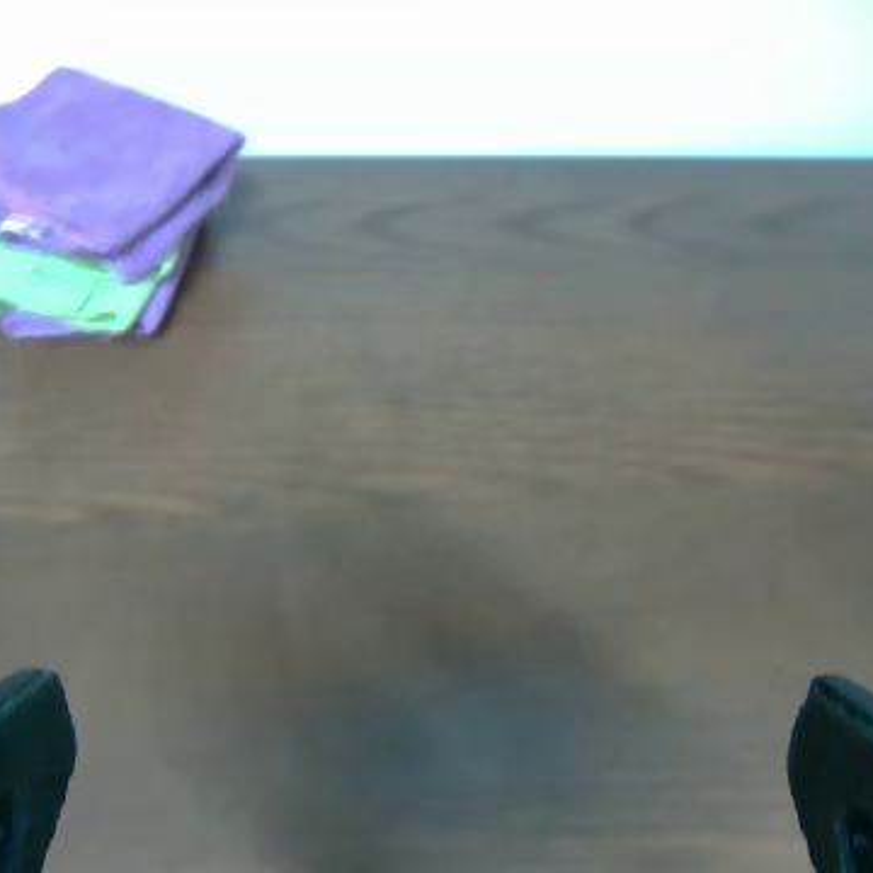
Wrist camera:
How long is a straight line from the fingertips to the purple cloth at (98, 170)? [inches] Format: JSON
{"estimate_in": 17.2}
